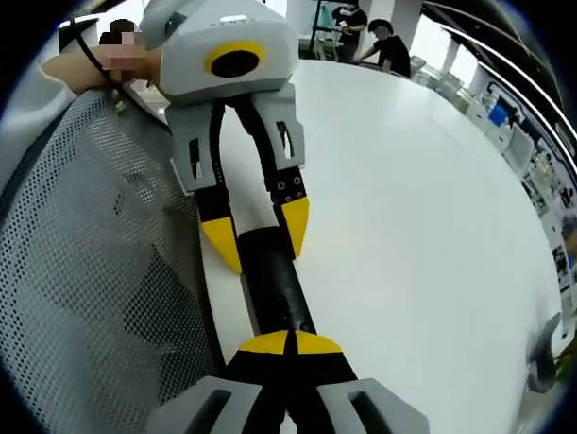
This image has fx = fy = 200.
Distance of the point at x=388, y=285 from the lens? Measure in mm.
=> About 156 millimeters
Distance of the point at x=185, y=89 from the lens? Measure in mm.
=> About 77 millimeters
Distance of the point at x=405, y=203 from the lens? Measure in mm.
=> About 211 millimeters
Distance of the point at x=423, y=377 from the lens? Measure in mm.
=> About 105 millimeters
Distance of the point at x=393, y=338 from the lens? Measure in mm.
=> About 130 millimeters
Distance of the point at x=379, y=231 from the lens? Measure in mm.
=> About 187 millimeters
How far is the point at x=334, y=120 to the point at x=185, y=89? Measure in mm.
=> About 274 millimeters
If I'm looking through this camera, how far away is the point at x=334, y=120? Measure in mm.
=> About 299 millimeters
